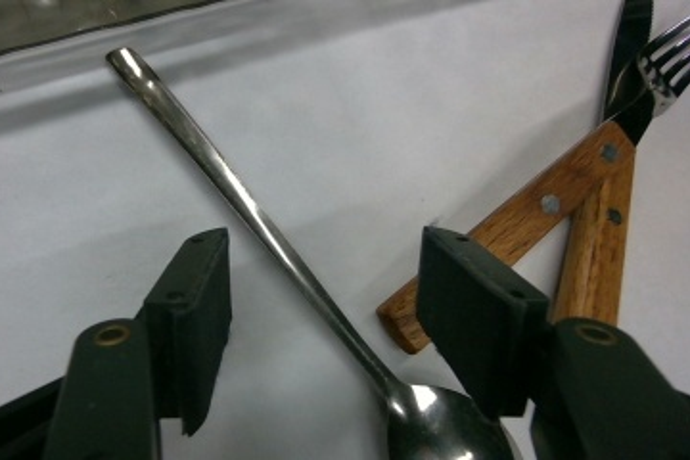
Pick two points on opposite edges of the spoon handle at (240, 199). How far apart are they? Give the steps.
Physical span ≈ 13.2 cm
Endpoints: (118, 51), (392, 383)
Span in pixels = sqrt((392 - 118)^2 + (383 - 51)^2) = 430 px
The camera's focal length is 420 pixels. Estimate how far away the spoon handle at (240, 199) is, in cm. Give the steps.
Distance = focal length * physical span / span in pixels = 420 * 13.2 / 430 = 12.9 cm
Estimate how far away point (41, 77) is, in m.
0.127
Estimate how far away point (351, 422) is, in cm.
11.4
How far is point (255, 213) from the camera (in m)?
0.126
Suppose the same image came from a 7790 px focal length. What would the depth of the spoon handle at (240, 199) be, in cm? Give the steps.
Distance = focal length * physical span / span in pixels = 7790 * 13.2 / 430 = 239.1 cm
